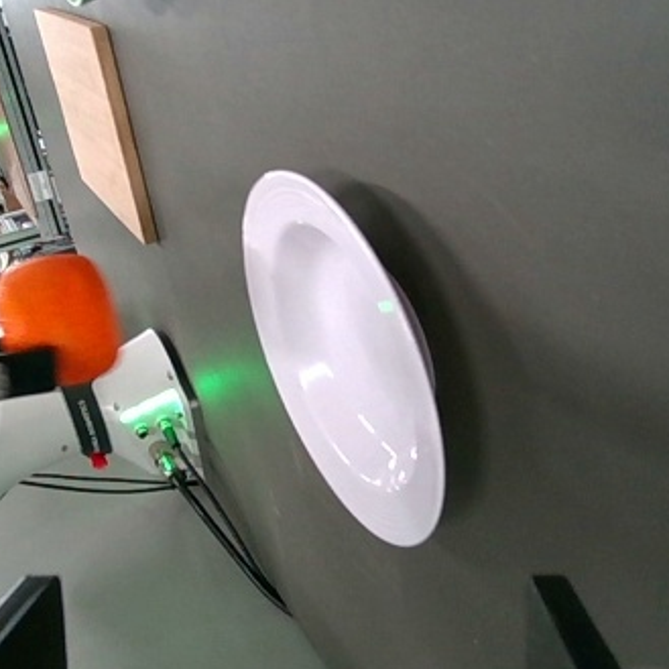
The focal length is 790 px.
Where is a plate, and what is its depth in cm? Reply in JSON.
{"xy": [340, 336], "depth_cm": 48.0}
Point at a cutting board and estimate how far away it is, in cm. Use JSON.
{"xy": [78, 47], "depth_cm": 84.9}
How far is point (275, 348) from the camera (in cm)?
52.8
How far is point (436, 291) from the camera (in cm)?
37.8
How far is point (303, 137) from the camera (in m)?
0.45
